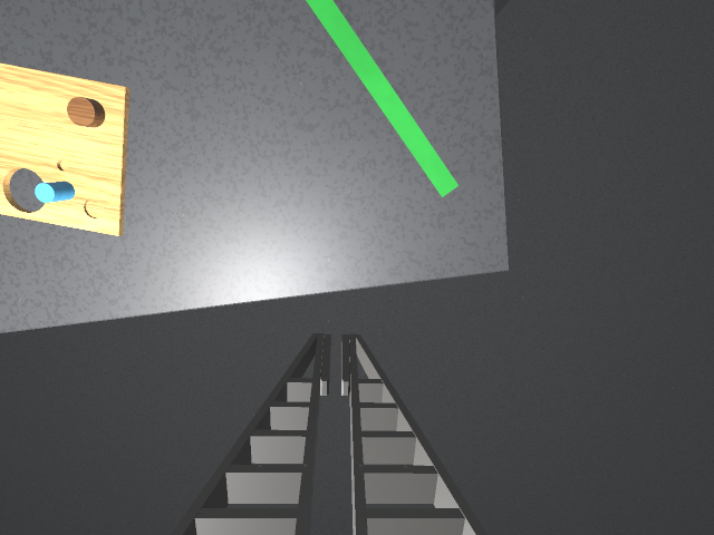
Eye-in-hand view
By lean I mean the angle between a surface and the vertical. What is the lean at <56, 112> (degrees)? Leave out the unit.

90

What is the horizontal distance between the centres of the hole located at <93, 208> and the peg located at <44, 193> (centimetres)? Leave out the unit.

3

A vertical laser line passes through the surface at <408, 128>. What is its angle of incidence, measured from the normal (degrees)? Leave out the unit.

0

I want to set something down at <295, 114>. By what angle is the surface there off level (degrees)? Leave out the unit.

0

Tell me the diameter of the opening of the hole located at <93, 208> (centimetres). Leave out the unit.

2

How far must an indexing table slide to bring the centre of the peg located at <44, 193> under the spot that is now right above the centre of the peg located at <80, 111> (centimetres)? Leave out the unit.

9

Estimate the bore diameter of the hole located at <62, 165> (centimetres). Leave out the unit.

1

